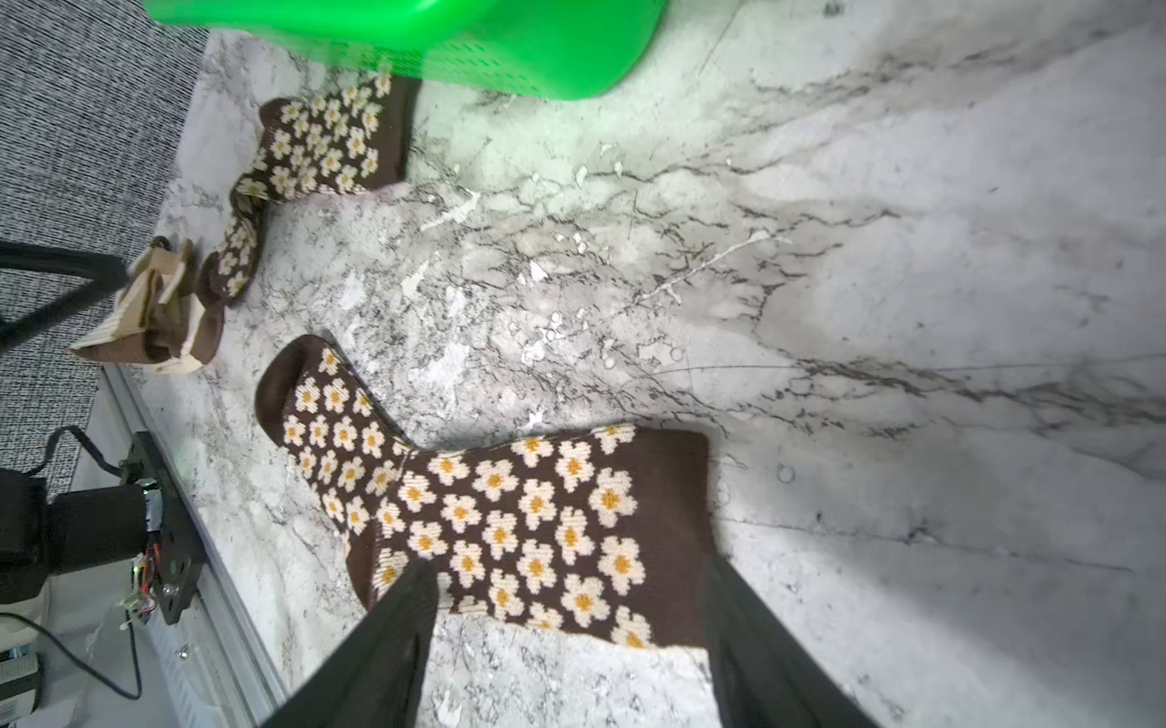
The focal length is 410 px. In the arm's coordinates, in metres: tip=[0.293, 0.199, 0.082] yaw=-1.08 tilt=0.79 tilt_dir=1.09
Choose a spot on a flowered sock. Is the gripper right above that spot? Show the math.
Flowered sock: pixel (560, 529)
Spot straight below the gripper: (659, 525)
Error right in the image: about -0.044 m
Error up in the image: about -0.007 m
Image right, in the arm's axes = (cos(yaw), sin(yaw)) = (cos(-1.08), sin(-1.08)) = (0.471, -0.882)
Image up, in the arm's axes = (-sin(yaw), cos(yaw)) = (0.882, 0.471)
Move = error right * image right + error up * image up = -0.044 * (0.471, -0.882) + (-0.007) * (0.882, 0.471) = (-0.027, 0.036) m
Goal = tip + move = (0.293, 0.199) + (-0.027, 0.036) = (0.266, 0.235) m
Distance to move = sqrt((-0.027)^2 + 0.036^2) = 0.045 m
Lined up (within 0.02 m)? 0.045 >= 0.02, so no
